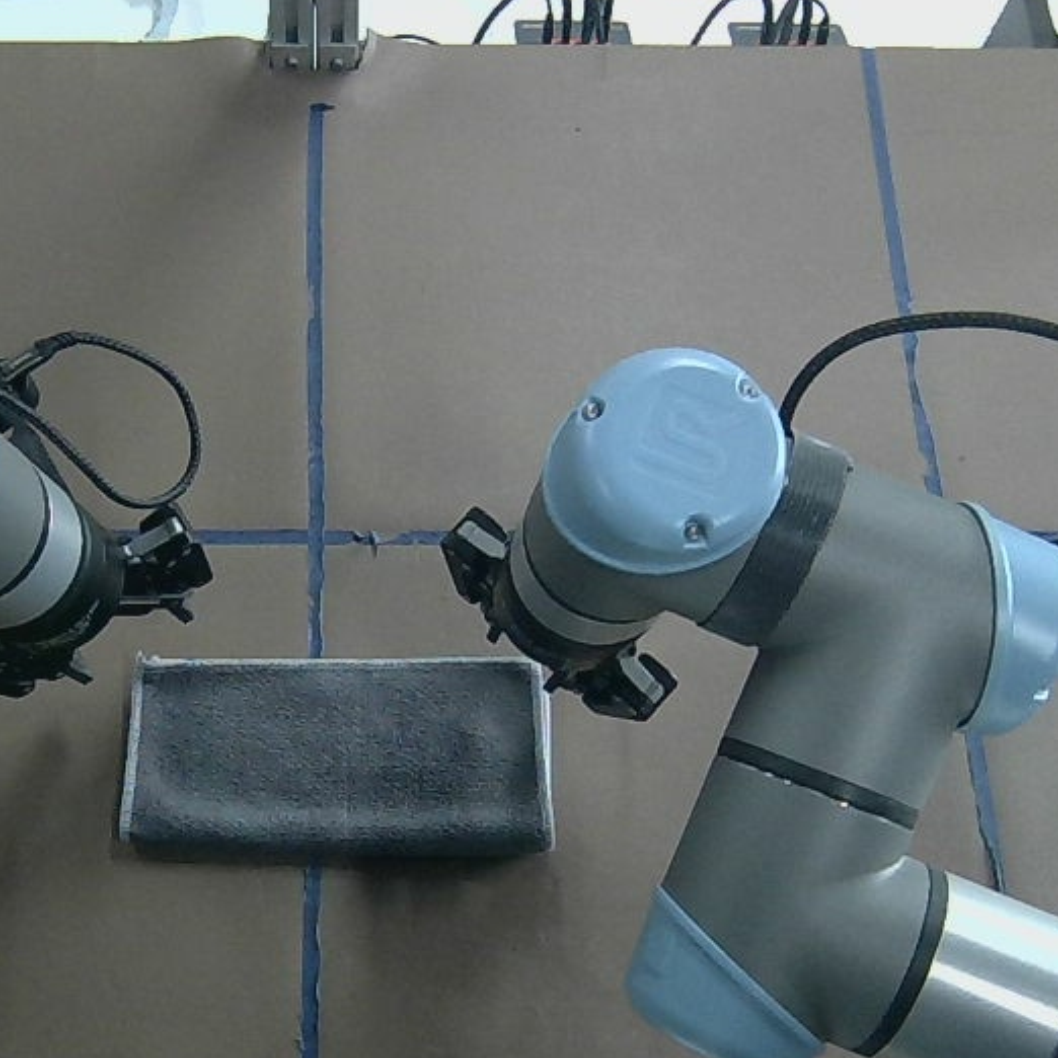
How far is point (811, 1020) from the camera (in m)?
0.505
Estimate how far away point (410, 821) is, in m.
0.818
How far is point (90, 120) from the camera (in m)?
1.016
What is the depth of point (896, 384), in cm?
93.7
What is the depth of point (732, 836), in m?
0.510
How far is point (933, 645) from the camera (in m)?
0.492
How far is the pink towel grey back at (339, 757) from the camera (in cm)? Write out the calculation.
True size ≈ 11.9 cm
Edges: (337, 855), (341, 659)
Apparent size = √((341 - 337)² + (855 - 659)²) = 196 px
Focal length ≈ 1420 px
Depth = focal length × true size / apparent size = 1420 × 11.9 / 196 = 86.2 cm
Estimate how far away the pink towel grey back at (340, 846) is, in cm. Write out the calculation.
True size ≈ 24.8 cm
Edges: (126, 840), (554, 852)
Apparent size = √((554 - 126)² + (852 - 840)²) = 428 px
Depth = focal length × true size / apparent size = 1420 × 24.8 / 428 = 82.3 cm
